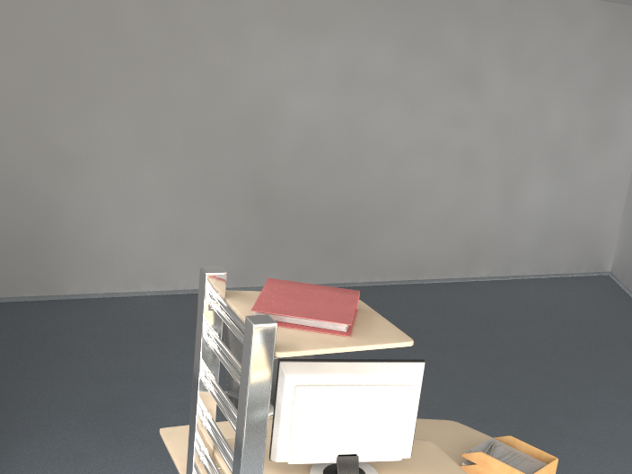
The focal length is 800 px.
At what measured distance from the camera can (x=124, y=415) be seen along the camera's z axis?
488 centimetres

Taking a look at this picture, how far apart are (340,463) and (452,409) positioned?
2790 millimetres

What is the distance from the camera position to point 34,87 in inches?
243

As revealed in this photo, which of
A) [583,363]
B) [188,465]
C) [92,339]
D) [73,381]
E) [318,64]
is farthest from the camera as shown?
[318,64]

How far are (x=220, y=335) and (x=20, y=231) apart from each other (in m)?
4.18

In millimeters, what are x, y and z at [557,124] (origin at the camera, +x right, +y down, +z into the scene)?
(2552, -1189, 8302)

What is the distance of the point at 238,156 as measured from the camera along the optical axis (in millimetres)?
6964

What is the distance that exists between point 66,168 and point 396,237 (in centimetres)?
316

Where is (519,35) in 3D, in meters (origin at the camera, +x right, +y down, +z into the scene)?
(2.01, -1.99, 7.80)

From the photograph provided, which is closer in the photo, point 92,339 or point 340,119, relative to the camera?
point 92,339

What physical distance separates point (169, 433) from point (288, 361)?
88cm

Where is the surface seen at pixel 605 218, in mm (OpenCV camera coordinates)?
(3310, -211, 8952)

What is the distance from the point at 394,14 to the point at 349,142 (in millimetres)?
1210

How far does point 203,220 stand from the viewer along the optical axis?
7.00 m

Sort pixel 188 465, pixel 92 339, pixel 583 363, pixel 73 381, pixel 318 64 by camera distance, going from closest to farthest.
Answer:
1. pixel 188 465
2. pixel 73 381
3. pixel 92 339
4. pixel 583 363
5. pixel 318 64

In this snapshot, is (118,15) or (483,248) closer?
(118,15)

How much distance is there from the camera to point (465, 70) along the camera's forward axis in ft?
25.1

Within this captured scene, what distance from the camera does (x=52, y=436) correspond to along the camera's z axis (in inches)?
180

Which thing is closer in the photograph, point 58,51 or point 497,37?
point 58,51

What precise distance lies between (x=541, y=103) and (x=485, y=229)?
1.42 meters

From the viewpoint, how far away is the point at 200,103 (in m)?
6.71

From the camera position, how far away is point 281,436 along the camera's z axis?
270cm

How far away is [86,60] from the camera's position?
20.5 ft
